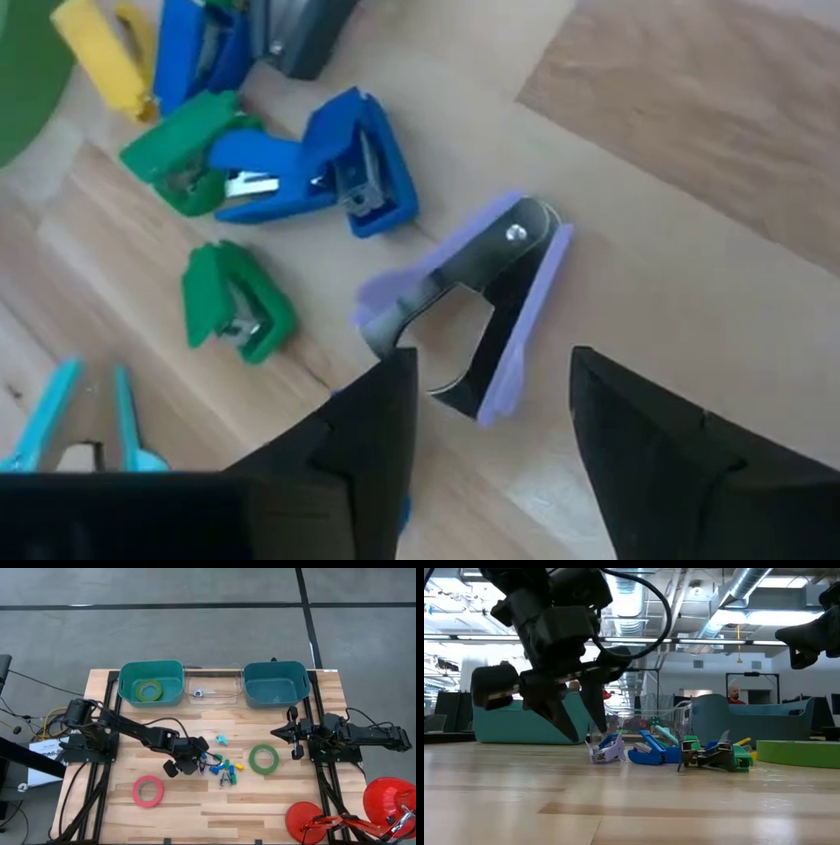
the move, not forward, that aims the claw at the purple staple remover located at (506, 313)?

That's 0.4 centimetres to the right and 0.4 centimetres up.

